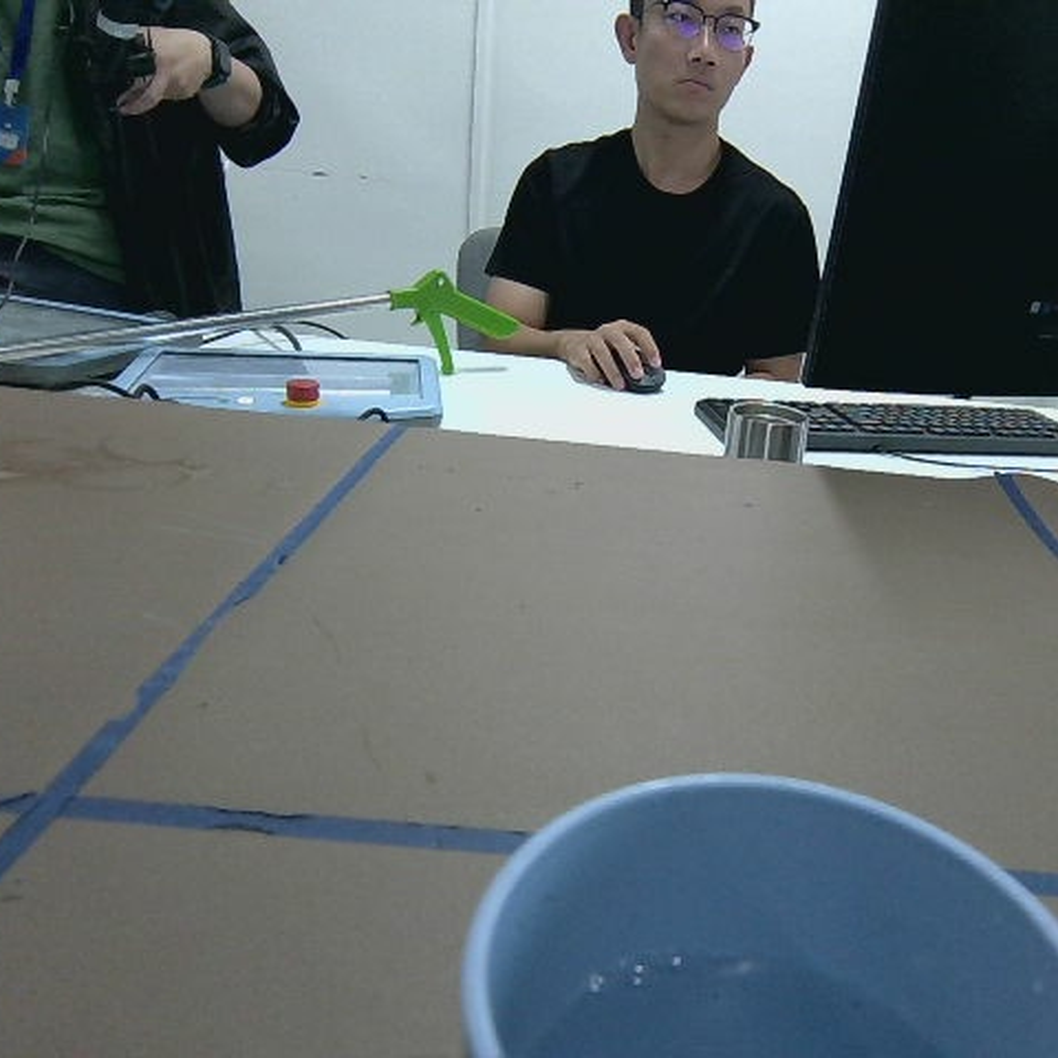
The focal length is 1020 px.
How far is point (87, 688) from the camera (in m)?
0.35
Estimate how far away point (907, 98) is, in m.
0.66
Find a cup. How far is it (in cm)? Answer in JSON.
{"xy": [748, 915], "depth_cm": 16.3}
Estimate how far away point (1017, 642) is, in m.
0.46
